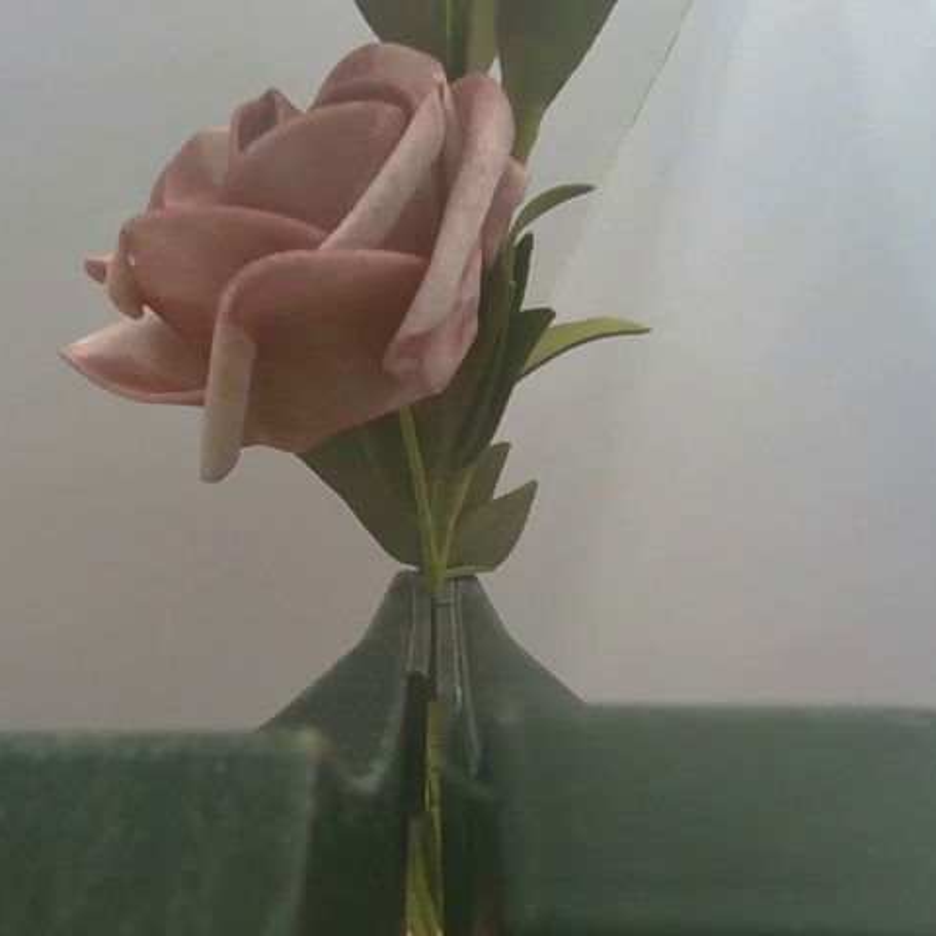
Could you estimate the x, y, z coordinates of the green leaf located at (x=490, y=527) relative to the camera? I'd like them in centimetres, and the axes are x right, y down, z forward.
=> [0.7, 0.8, 13.5]
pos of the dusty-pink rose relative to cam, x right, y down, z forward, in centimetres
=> [-1.4, -2.2, 8.5]
